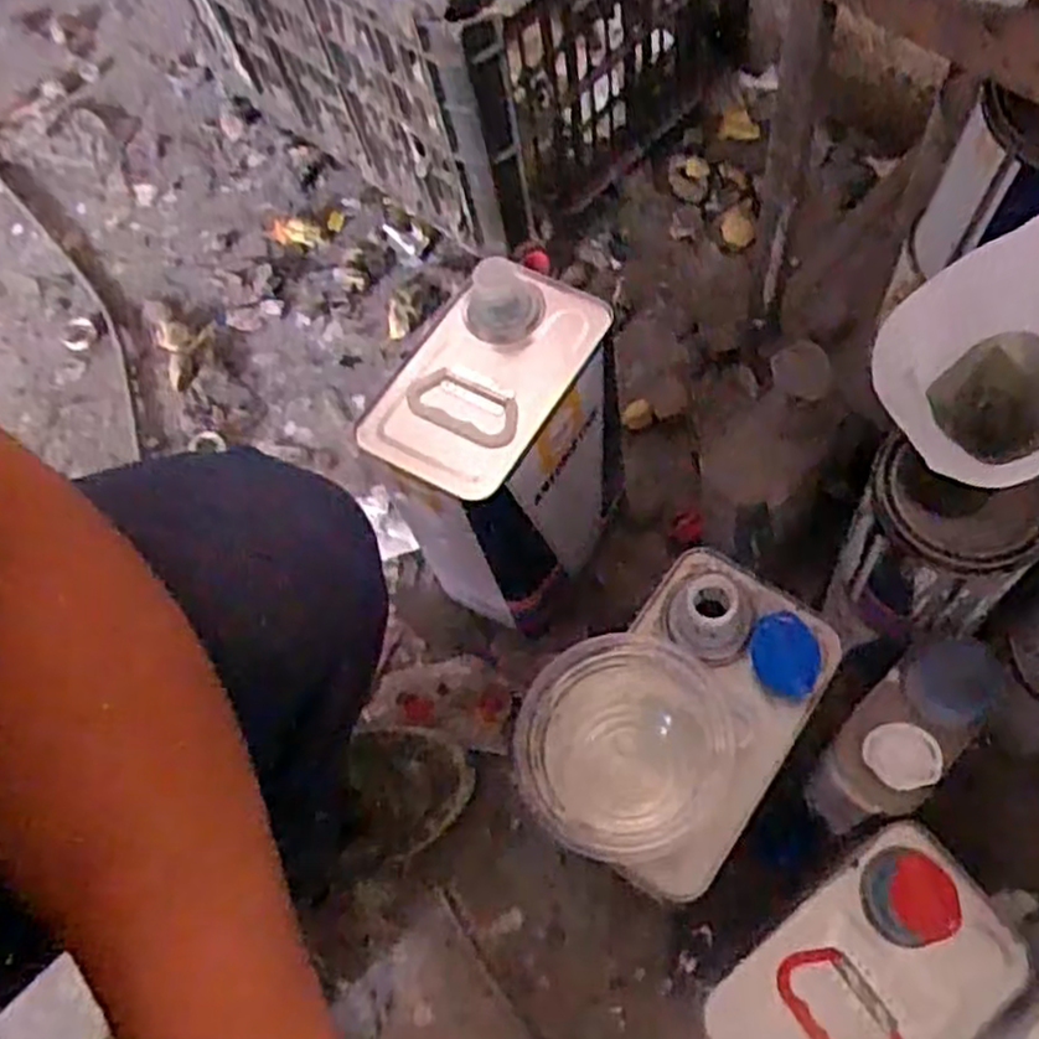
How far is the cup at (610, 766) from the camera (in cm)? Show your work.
Opposite edges: (623, 633), (623, 870)
Real size ≈ 11.0 cm
Size in pixels = 870 − 633 = 237 px
Focal length ≈ 920 px
Depth = focal length × real size ÷ size in pixels = 920 × 11.0 ÷ 237 = 42.7 cm
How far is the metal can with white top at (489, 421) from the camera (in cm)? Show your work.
Opposite edges: (611, 312), (424, 560)
Real size ≈ 23.1 cm
Size in pixels = √((611 − 424)² + (560 − 312)²) = 311 px
Depth = focal length × real size ÷ size in pixels = 920 × 23.1 ÷ 311 = 68.3 cm
